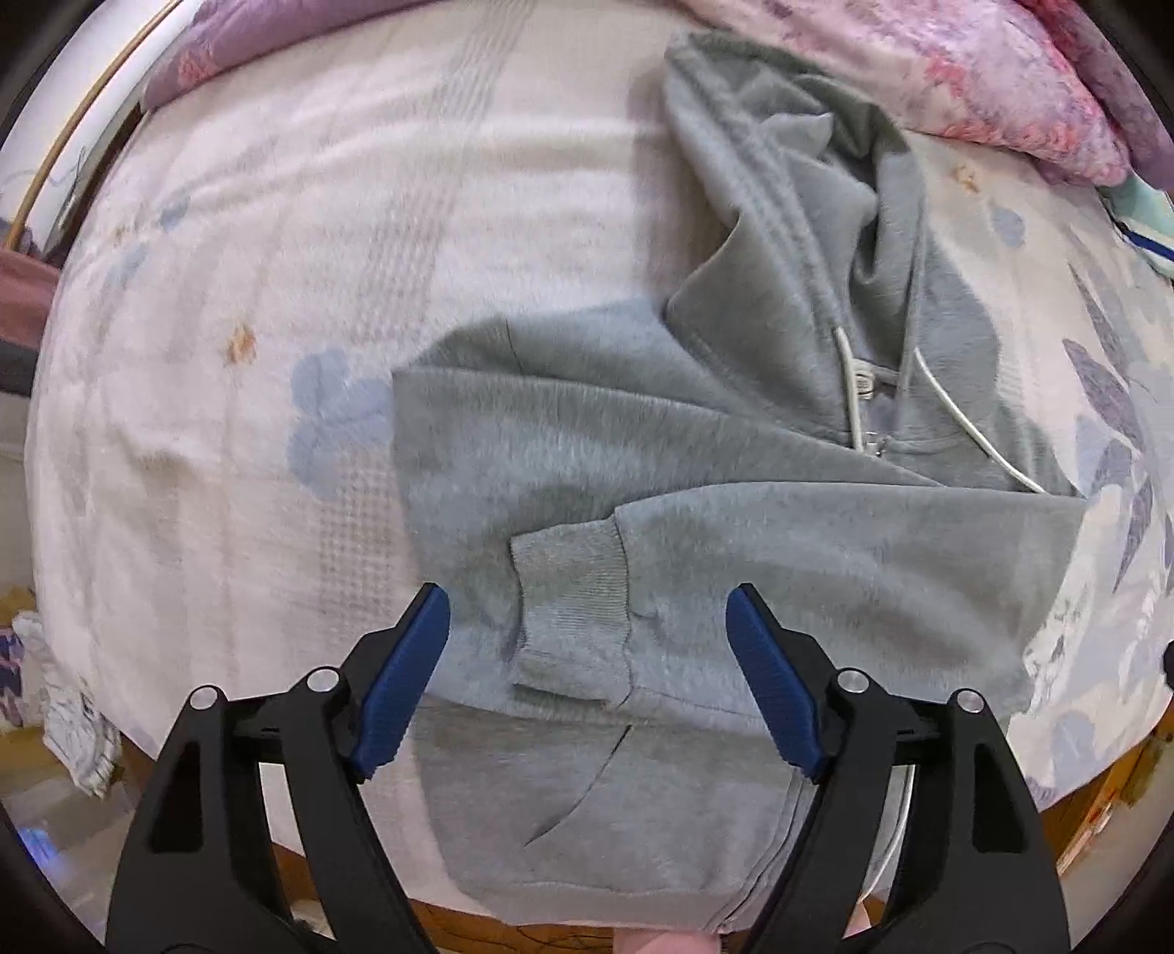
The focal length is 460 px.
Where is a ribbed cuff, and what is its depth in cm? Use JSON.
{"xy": [572, 571], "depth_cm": 21.6}
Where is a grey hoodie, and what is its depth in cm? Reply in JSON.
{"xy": [617, 465], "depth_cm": 21.9}
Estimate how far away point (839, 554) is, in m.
0.204
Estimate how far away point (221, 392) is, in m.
0.282
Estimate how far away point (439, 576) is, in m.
0.235
